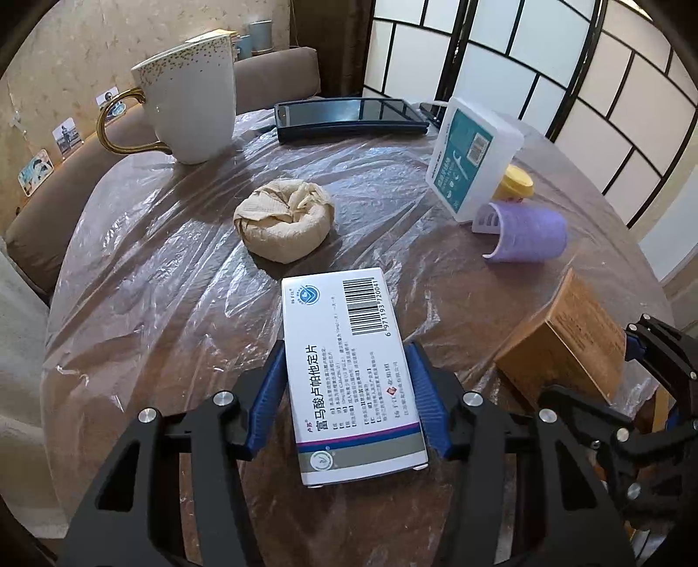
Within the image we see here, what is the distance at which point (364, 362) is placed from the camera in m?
0.104

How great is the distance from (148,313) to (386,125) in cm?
25.4

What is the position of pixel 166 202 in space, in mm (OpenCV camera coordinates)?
(-145, -67, 174)

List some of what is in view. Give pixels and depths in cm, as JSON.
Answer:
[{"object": "mug", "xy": [188, 100], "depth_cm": 14.1}, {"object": "white medicine box", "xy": [349, 371], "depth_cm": 10.2}, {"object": "crumpled tissue wad", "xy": [284, 225], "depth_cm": 13.6}, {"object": "plastic-covered table", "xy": [175, 284], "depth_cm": 13.7}]

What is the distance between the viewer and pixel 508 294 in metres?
0.149

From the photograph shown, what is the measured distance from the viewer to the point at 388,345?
0.108 metres

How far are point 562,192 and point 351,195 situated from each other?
0.266m

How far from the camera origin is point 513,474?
9.2 cm

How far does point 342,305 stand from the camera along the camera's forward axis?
11.7 cm

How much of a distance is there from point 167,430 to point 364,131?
26.8cm

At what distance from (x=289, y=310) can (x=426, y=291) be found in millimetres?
77

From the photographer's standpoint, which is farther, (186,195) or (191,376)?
(186,195)

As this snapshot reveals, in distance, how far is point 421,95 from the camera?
1175mm

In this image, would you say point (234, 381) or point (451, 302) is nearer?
point (234, 381)

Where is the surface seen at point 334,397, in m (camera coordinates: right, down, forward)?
(-0.005, 0.043, 0.096)

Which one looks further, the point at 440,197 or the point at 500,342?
the point at 440,197

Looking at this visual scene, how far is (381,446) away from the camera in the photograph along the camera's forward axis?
8.8 centimetres

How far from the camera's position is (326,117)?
22.2 centimetres
